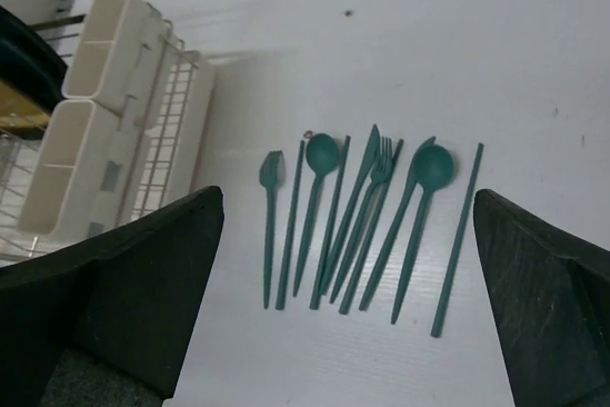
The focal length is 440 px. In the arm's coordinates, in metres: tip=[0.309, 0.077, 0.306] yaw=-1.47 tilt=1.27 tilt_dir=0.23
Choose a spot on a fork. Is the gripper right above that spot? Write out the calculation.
Fork: pixel (381, 171)
Spot straight below the gripper: (477, 269)
Offset right in the picture ≈ -0.090 m
Offset up in the picture ≈ 0.103 m
Picture right, in the arm's axes = (cos(yaw), sin(yaw)) = (cos(-1.47), sin(-1.47)) = (0.101, -0.995)
Picture up, in the arm's axes = (-sin(yaw), cos(yaw)) = (0.995, 0.101)
Move = offset right × picture right + offset up × picture up = -0.090 × (0.101, -0.995) + 0.103 × (0.995, 0.101) = (0.093, 0.100) m
Goal = tip + move = (0.309, 0.077) + (0.093, 0.100) = (0.402, 0.177) m
Length of the move = √(0.093² + 0.100²) = 0.137 m
Lined up (within 0.02 m)? 0.137 ≥ 0.02, so no
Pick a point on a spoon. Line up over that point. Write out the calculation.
Spoon: pixel (433, 167)
Spot straight below the gripper: (477, 269)
Offset right in the picture ≈ -0.032 m
Offset up in the picture ≈ 0.100 m
Picture right, in the arm's axes = (cos(yaw), sin(yaw)) = (cos(-1.47), sin(-1.47)) = (0.101, -0.995)
Picture up, in the arm's axes = (-sin(yaw), cos(yaw)) = (0.995, 0.101)
Move = offset right × picture right + offset up × picture up = -0.032 × (0.101, -0.995) + 0.100 × (0.995, 0.101) = (0.096, 0.042) m
Goal = tip + move = (0.309, 0.077) + (0.096, 0.042) = (0.405, 0.119) m
Length of the move = √(0.096² + 0.042²) = 0.105 m
Lined up already (within 0.02 m)? 0.105 ≥ 0.02, so no
